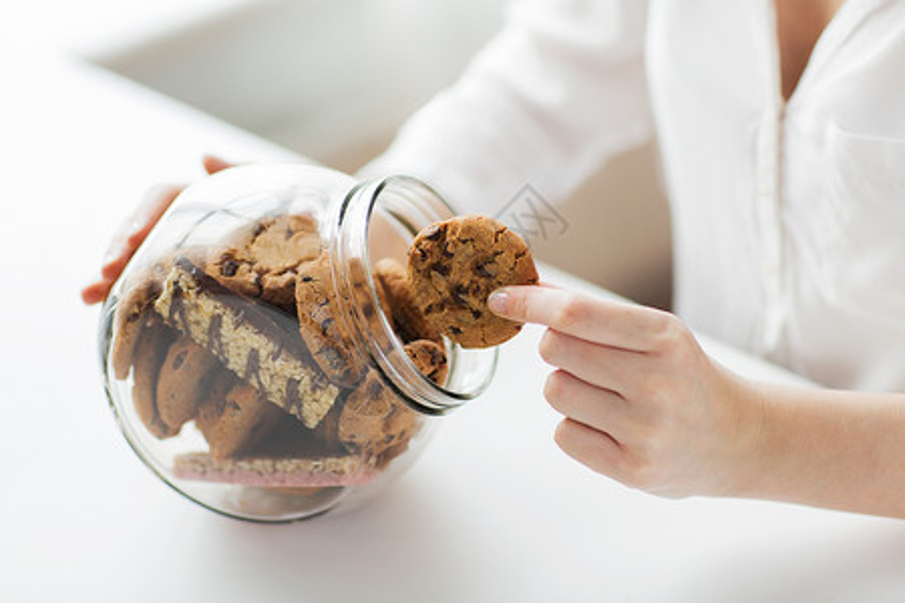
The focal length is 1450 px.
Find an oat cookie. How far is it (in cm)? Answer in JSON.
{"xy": [276, 471], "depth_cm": 74.0}
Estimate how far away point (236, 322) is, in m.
0.704
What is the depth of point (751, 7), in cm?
95.3
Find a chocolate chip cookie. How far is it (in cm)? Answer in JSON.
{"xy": [324, 322], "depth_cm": 69.8}
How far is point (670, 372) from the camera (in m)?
0.705
